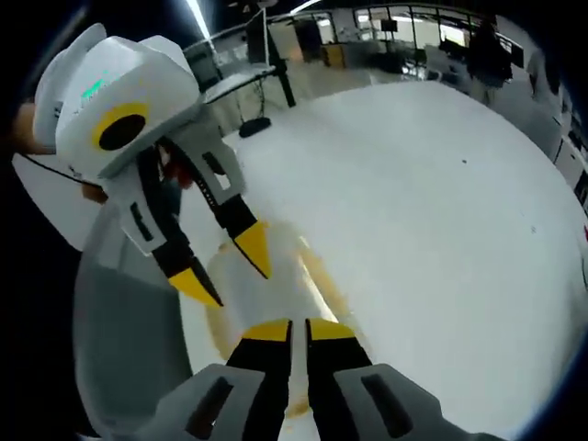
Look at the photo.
The estimated depth of the container at (262, 294) from the camera is 23.6 centimeters.
The straight-line distance between the container at (262, 294) and the surface at (228, 317) is 5.8 centimeters.
Of the surface at (205, 309) and the surface at (175, 107), the camera is farther from the surface at (205, 309).
